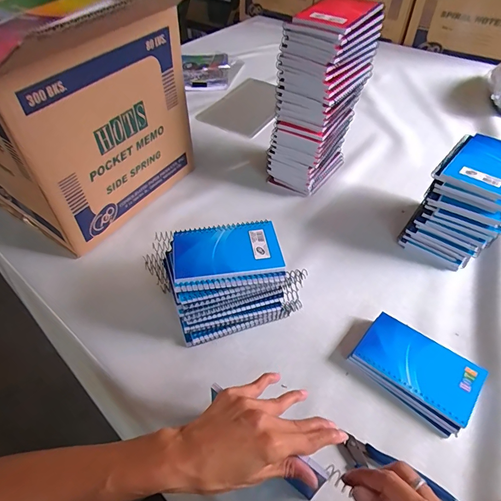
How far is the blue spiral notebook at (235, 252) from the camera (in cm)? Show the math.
Opposite edges: (172, 259), (280, 244)
True span: about 13.6 cm
Apparent span = sqrt((280 - 172)^2 + (259 - 244)^2) = 109 px
Focal length: about 350 px
Depth = focal length * true span / apparent span = 350 * 13.6 / 109 = 43.7 cm
